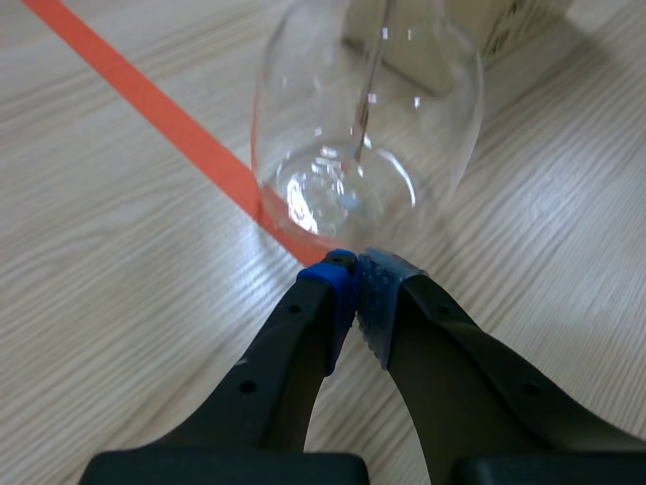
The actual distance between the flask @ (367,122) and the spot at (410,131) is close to 2.6 cm.
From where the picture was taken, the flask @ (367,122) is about 23.6 cm away.
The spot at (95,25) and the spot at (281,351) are 28.4 cm apart.
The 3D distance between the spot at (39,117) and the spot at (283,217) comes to 15.0 cm.
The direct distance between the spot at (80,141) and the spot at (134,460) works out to 21.1 cm.
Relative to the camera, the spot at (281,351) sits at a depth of 9.0 cm.
